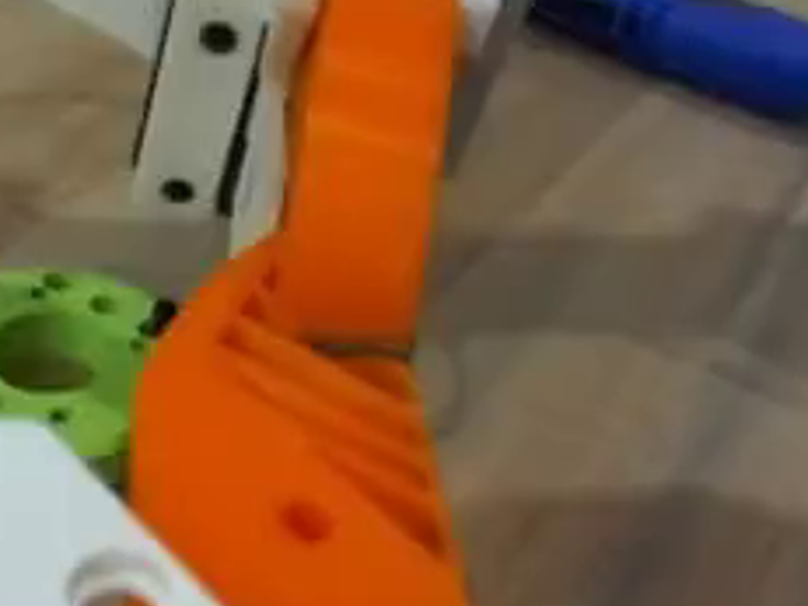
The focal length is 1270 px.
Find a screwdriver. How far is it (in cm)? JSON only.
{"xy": [683, 33], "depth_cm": 60.8}
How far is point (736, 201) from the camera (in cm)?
54.7
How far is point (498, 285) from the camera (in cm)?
48.0
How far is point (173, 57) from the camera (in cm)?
26.2
